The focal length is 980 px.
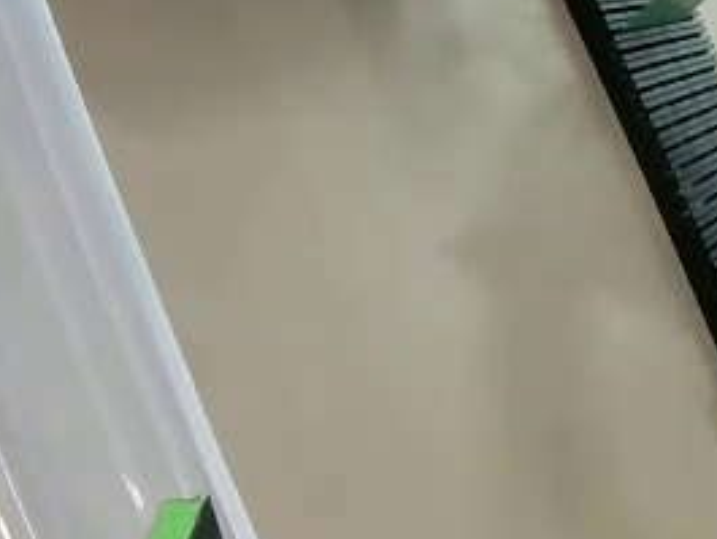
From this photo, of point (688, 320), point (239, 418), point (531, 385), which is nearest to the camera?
point (239, 418)

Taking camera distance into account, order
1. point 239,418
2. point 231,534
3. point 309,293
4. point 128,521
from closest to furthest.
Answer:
point 231,534, point 128,521, point 239,418, point 309,293

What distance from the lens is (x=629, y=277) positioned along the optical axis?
0.636 metres

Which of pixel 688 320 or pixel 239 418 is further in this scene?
pixel 688 320

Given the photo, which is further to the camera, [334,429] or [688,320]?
[688,320]

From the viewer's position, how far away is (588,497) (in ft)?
1.760

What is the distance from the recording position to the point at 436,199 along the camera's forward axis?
0.526 metres

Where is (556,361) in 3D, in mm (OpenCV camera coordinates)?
(112, 53, 553)

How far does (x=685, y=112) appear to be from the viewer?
72.1cm

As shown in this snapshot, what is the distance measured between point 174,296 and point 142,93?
0.091 m

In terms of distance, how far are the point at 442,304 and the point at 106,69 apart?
0.208 metres

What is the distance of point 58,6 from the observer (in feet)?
1.306

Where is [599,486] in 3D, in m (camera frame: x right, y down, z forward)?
(0.137, 0.126, 0.545)

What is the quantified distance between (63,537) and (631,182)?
1.575 ft

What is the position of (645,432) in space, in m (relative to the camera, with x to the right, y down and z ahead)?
(0.178, 0.103, 0.592)

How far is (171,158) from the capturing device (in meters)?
0.418

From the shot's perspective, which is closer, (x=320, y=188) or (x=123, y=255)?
(x=123, y=255)

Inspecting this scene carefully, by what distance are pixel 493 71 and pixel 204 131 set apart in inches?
9.24

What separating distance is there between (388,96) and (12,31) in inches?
11.12

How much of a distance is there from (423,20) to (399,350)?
0.689ft

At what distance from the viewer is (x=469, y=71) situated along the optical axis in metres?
0.582

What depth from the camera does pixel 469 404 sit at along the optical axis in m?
0.495

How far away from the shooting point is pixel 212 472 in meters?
0.265
